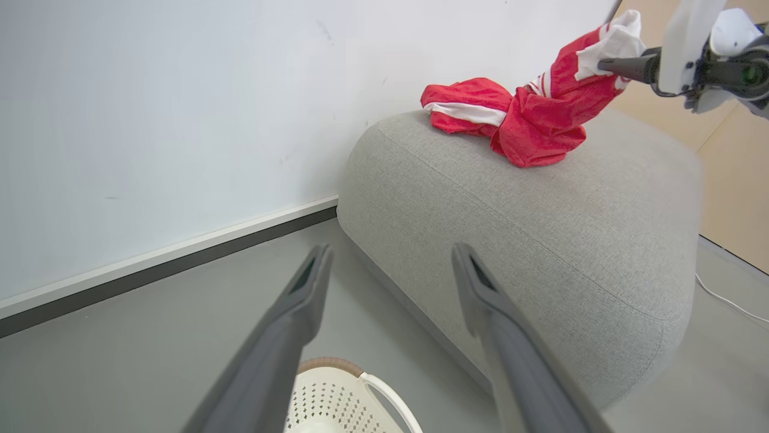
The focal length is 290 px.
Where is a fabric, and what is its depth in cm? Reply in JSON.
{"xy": [578, 227], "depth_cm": 36.6}
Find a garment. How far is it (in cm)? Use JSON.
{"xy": [530, 121], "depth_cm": 41.2}
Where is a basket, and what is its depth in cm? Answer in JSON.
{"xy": [334, 406], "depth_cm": 40.3}
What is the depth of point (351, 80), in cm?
58.5
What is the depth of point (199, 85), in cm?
41.6
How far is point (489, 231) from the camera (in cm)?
38.7
